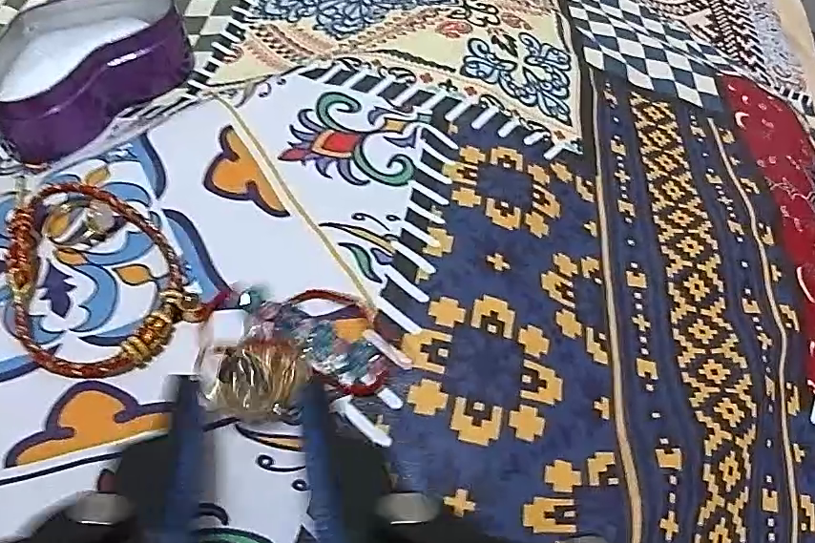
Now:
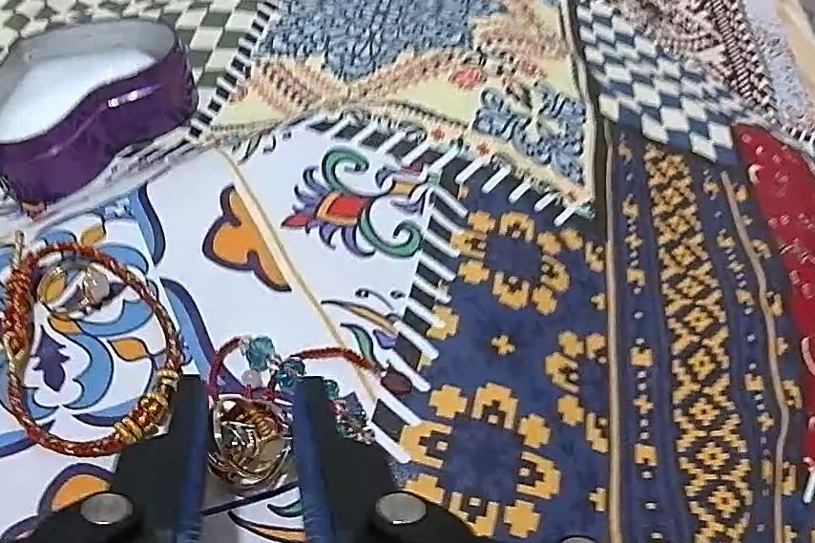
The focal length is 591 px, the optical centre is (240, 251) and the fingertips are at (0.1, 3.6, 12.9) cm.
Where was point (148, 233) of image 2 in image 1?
[150, 170]
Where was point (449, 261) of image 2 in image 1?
[442, 188]
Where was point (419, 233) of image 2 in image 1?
[412, 164]
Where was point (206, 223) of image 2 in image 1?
[206, 160]
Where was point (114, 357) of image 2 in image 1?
[119, 282]
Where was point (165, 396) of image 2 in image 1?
[169, 317]
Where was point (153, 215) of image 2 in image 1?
[154, 155]
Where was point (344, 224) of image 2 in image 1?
[339, 157]
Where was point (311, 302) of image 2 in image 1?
[309, 224]
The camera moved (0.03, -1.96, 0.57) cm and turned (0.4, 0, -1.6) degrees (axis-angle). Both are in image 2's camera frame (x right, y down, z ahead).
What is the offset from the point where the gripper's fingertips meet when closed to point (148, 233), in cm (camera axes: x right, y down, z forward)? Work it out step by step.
In image 1: (150, 170)
Lens distortion: small
Without the rotation = (150, 170) rotated by (-0.4, 0, 1.6) degrees = (152, 172)
Shift in y = 172 − 233 = -61 px
Pixels from centre = 172 − 251 = -79 px
Depth = (focal length × move down − pixels from centre × move ahead) ÷ shift = (591 × (-1.96) − (-79) × 0.57) ÷ (-61) = (-1158.36 − (-45.03)) ÷ (-61) = -1113.33 ÷ (-61) = 18.3 cm
Right of the camera = (x − centre x) × depth ÷ focal length = (148 − 240) × 18.3 ÷ 591 = -2.8 cm
Down from the camera = (y − centre y) × depth ÷ focal length = (233 − 251) × 18.3 ÷ 591 = -0.6 cm
From the fingertips = (right, down, depth) − fingertips = (-2.8, -0.6, 18.3) − (0.1, 3.6, 12.9) = (-2.9, -4.2, 5.4) cm
Between the fingers? no
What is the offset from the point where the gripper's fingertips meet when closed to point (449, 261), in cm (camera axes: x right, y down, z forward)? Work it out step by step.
In image 1: (442, 188)
Lens distortion: small
Without the rotation = (442, 188) rotated by (-0.4, 0, 1.6) degrees = (443, 198)
Shift in y = 198 − 261 = -63 px
Pixels from centre = 198 − 251 = -53 px
Depth = (focal length × move down − pixels from centre × move ahead) ÷ shift = (591 × (-1.96) − (-53) × 0.57) ÷ (-63) = (-1158.36 − (-30.21)) ÷ (-63) = -1128.15 ÷ (-63) = 17.9 cm
Right of the camera ≈ 6.6 cm
Down from the camera ≈ 0.3 cm
From the fingertips = (right, down, depth) − fingertips = (6.6, 0.3, 17.9) − (0.1, 3.6, 12.9) = (6.5, -3.3, 5.0) cm
Between the fingers? no
